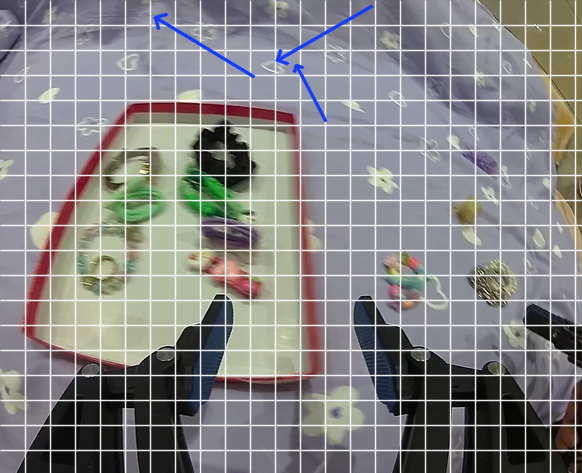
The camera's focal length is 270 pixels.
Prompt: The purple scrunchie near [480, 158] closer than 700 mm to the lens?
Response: Yes

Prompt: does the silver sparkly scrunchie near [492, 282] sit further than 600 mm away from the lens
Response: No

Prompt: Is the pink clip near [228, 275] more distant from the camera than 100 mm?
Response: Yes

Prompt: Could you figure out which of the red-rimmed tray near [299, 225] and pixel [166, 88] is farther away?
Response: Pixel [166, 88]

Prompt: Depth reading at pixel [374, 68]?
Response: 458 mm

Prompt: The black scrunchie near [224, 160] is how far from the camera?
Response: 250 mm

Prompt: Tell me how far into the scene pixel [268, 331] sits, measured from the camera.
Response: 187 mm

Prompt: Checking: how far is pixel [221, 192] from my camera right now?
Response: 235 mm

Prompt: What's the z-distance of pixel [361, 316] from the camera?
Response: 105 mm

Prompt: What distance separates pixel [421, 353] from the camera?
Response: 73 mm

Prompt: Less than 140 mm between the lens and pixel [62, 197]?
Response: No

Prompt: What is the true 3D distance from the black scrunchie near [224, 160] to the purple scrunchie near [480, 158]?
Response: 456 mm

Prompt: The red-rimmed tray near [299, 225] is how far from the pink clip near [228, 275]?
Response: 74 mm

